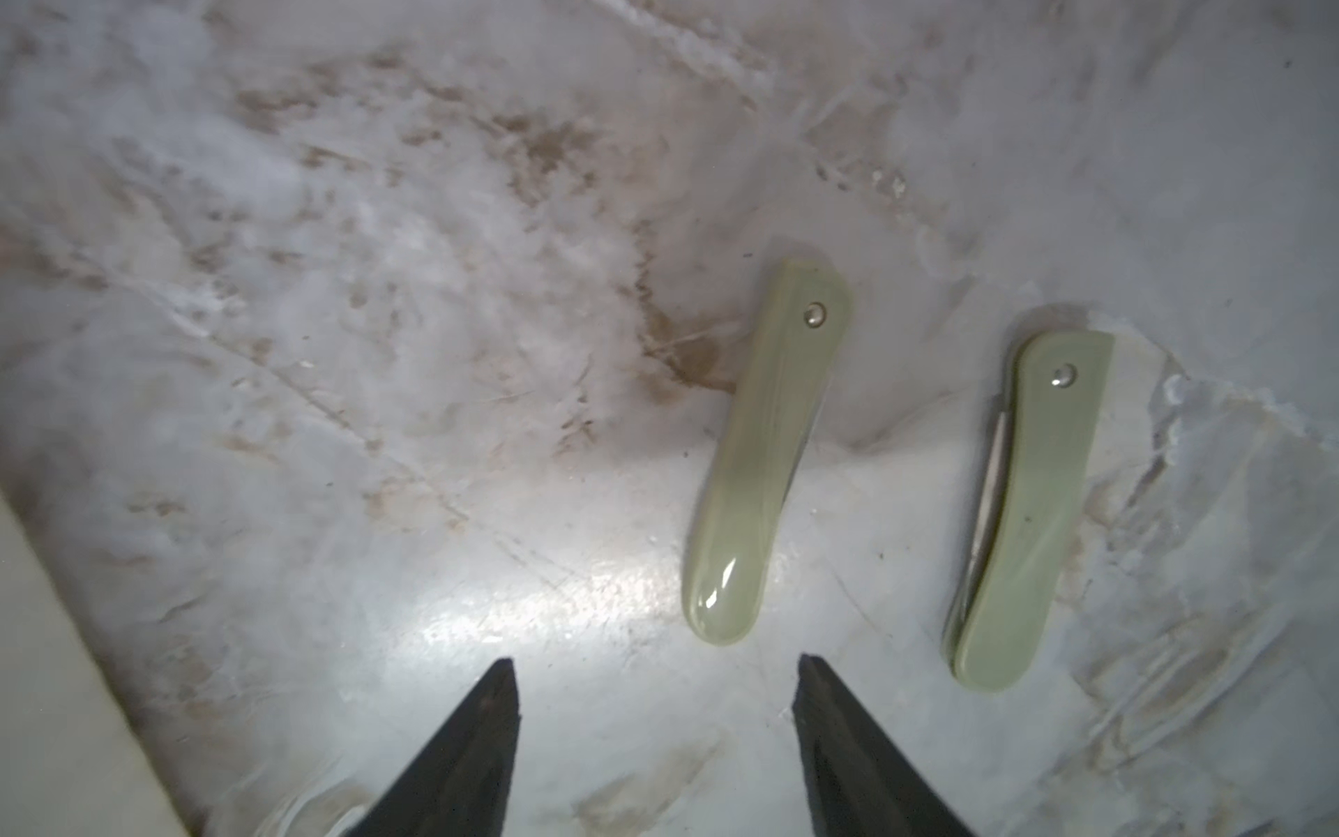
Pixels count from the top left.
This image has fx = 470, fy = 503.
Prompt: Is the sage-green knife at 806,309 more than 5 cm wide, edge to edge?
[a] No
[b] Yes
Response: a

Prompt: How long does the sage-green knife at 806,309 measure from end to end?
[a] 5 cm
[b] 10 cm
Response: b

